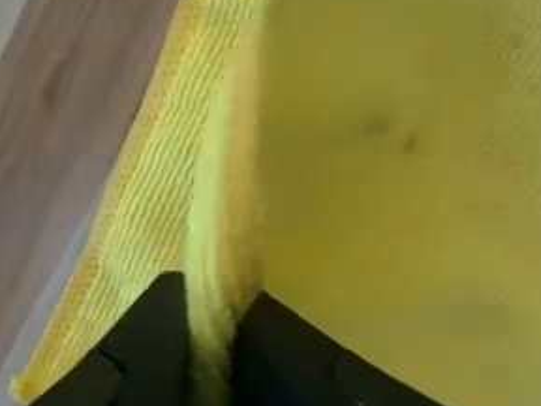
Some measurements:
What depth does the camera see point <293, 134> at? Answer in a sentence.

It's roughly 5.4 inches from the lens.

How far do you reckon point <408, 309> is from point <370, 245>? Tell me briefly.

Looks like 0.6 inches.

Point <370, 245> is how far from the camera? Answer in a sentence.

I'd estimate 5.6 inches.

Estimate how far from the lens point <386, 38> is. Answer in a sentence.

That's 5.5 inches.

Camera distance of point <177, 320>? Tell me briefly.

Depth: 3.3 inches.

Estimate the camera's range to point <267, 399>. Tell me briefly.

3.0 inches.

